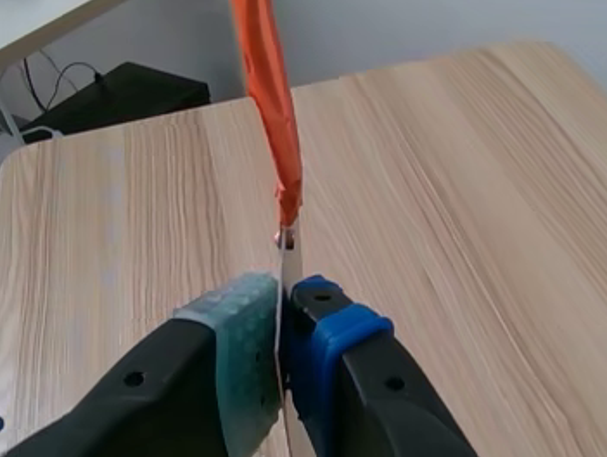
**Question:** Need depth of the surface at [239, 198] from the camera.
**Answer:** About 61.6 centimetres from the camera.

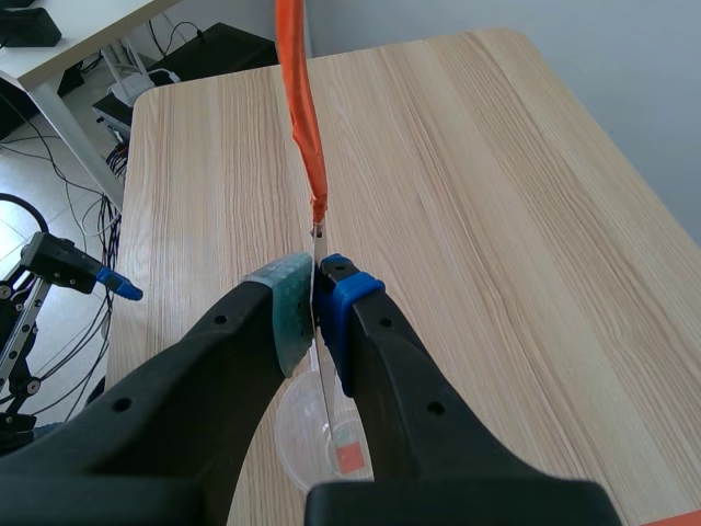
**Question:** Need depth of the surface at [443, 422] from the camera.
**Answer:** About 6.4 centimetres from the camera.

